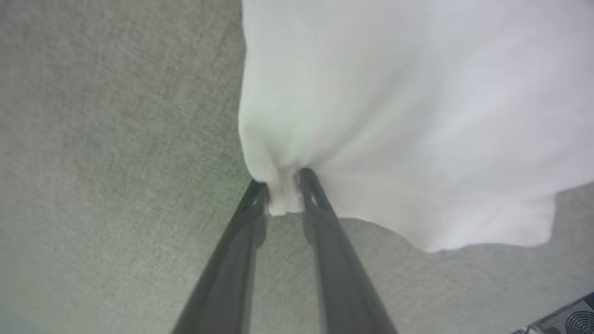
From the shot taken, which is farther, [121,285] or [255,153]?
[121,285]

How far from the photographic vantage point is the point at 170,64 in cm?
7.5

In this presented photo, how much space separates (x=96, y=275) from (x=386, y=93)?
0.677ft

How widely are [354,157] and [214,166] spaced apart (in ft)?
0.185

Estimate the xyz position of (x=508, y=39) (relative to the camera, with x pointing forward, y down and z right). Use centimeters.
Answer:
(6.6, -3.7, 6.5)

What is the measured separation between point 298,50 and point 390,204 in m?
0.075

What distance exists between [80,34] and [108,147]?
44mm

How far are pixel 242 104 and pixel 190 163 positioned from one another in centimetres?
3.4

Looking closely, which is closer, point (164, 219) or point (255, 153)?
point (255, 153)

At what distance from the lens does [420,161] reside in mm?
91

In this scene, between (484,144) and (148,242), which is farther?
(148,242)

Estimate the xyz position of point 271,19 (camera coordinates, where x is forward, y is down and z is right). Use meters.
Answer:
(0.068, -0.042, -0.007)

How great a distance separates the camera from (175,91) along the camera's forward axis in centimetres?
7.9

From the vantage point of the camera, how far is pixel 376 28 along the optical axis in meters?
0.067

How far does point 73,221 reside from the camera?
12.3 cm

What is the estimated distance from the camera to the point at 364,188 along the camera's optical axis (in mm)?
100

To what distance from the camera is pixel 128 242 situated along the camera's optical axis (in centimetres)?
12.2

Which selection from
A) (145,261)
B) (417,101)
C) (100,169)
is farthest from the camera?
(145,261)

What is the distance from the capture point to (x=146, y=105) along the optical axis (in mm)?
83

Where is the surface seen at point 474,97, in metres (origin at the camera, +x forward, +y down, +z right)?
(0.075, -0.021, 0.060)

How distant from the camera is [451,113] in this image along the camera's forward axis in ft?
0.258

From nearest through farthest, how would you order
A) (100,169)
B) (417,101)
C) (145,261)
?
(417,101), (100,169), (145,261)

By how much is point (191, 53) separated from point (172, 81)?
0.042 ft
